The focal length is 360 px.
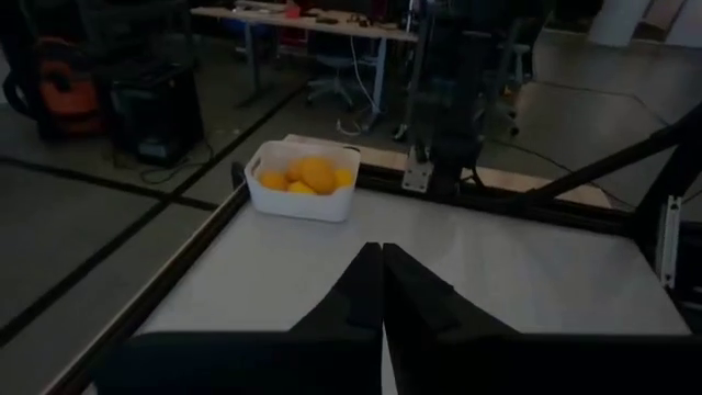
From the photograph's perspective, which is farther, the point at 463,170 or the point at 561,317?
the point at 463,170

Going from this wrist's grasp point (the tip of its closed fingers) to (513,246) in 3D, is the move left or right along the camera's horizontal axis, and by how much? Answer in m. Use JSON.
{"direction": "right", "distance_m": 0.274}

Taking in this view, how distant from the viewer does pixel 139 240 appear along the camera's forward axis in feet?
6.00

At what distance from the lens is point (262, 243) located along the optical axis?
1.974ft

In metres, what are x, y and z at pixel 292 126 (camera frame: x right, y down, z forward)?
(-0.522, -0.634, 3.022)

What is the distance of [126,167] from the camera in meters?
2.38

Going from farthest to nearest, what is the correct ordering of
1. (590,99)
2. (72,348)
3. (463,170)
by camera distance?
(590,99) > (72,348) > (463,170)

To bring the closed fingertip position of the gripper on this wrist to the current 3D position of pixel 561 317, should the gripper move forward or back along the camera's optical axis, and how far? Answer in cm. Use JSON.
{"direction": "forward", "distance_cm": 39.8}

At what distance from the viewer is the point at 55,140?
2604 mm

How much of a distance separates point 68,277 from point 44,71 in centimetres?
168.3

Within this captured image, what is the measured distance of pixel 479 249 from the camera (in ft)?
2.03

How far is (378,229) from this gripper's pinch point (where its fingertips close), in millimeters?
539

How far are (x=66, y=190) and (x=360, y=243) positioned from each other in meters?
2.33

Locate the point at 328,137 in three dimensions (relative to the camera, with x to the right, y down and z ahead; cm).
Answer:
(-20.4, -51.5, 288.4)

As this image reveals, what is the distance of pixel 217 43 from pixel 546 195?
5068 millimetres

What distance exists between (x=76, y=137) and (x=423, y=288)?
337.5cm

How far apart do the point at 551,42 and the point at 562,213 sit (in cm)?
549.2

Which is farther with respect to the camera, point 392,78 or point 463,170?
point 392,78

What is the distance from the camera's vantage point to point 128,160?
246.4 centimetres

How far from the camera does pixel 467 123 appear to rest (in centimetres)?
62.2

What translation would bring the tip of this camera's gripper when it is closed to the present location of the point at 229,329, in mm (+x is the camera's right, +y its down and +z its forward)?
(-173, 149, 354)

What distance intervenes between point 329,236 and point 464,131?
303 millimetres

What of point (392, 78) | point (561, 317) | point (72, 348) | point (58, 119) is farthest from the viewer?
point (392, 78)

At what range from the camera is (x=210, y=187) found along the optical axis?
2.26 metres

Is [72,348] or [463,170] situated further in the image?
[72,348]

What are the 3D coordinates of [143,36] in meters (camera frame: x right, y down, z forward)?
(-1.983, -1.550, 3.312)

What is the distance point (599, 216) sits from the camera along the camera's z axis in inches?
27.37
